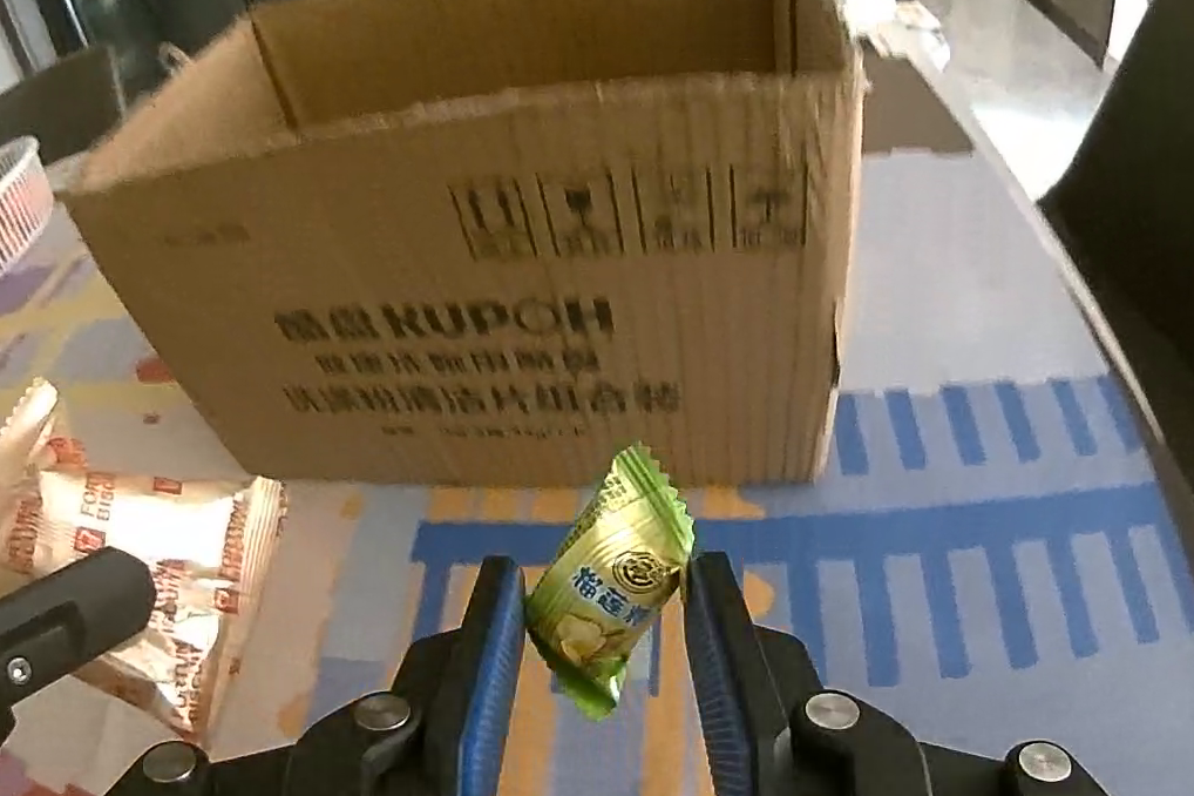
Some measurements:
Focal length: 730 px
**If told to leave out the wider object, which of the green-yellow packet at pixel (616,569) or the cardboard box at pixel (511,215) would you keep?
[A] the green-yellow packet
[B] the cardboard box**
[A]

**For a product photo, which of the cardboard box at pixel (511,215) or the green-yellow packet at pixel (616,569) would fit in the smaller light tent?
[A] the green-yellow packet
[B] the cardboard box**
[A]

